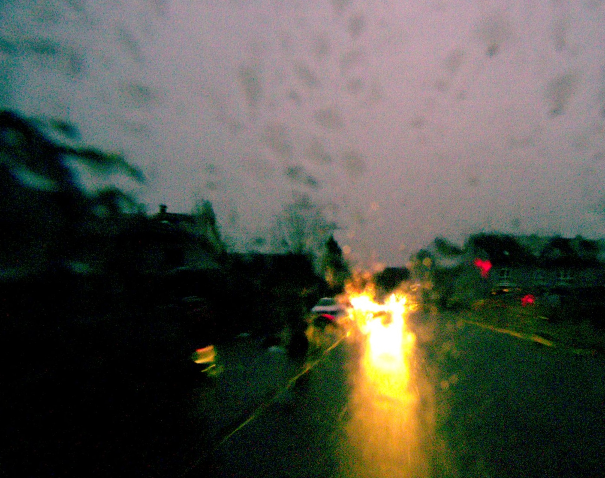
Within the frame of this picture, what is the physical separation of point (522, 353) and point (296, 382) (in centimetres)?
624

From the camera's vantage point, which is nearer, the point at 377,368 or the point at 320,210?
the point at 377,368

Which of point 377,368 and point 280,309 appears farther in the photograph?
point 280,309

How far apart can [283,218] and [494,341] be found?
8418 millimetres

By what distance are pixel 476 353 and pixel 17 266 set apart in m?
20.2

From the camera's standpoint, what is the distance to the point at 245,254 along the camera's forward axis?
60.8m

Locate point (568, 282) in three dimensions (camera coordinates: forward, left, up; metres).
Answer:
(49.16, -37.93, -5.57)

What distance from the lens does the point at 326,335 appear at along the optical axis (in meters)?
16.9

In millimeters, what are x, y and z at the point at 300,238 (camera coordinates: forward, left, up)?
(13647, -7, 11)

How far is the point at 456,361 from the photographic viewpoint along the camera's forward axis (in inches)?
356

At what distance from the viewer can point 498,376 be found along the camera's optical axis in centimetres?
700

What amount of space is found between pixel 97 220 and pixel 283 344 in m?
16.0

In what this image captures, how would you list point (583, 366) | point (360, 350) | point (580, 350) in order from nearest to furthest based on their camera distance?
point (583, 366) < point (580, 350) < point (360, 350)

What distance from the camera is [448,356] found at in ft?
33.0

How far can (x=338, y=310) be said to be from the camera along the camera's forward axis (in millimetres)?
21288

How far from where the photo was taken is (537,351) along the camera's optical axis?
9484 millimetres

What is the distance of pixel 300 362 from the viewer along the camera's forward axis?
1036 centimetres

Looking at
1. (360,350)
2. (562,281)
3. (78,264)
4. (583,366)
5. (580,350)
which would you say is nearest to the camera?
(583,366)

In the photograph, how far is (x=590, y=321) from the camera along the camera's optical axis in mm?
9139

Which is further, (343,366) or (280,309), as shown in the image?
(280,309)

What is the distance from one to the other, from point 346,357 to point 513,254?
48.6 meters

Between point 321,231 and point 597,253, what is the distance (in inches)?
2355

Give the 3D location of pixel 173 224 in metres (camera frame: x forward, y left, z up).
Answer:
(42.14, 11.81, 1.12)
